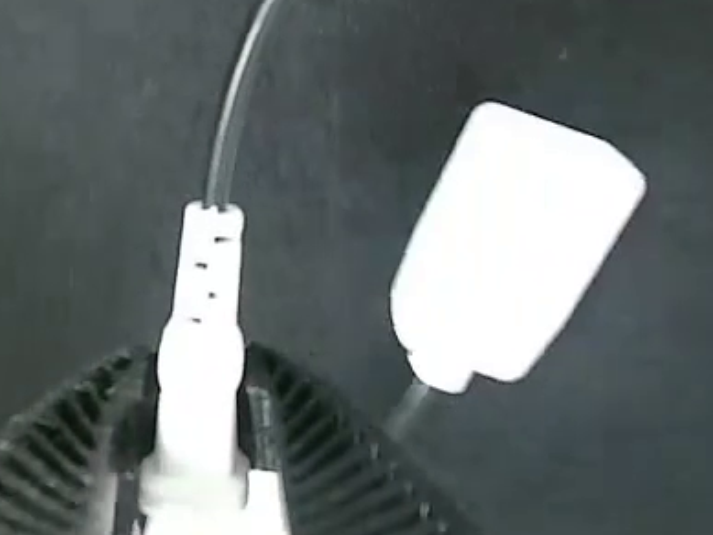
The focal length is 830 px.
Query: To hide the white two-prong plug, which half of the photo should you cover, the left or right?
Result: Left
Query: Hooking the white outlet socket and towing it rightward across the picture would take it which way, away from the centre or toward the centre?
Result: Away from the centre
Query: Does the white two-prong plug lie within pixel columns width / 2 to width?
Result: No
